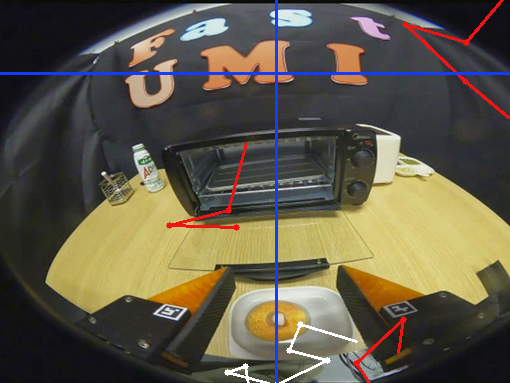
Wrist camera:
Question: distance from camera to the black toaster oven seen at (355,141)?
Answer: Approximately 255 mm.

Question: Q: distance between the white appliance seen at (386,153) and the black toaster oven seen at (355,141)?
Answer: I'd say 190 mm.

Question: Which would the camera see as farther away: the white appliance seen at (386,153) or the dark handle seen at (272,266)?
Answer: Looks like the white appliance.

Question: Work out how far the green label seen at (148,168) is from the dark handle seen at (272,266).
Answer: Roughly 528 mm.

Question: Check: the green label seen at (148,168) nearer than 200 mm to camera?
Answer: no

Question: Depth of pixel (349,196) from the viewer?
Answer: Approximately 317 mm.

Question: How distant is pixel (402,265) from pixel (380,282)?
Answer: That's roughly 197 mm.

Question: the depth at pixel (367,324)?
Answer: The depth is 60 mm.

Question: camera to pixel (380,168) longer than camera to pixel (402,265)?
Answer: yes

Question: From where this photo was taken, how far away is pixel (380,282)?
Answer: That's 85 mm.

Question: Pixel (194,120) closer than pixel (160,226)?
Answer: no

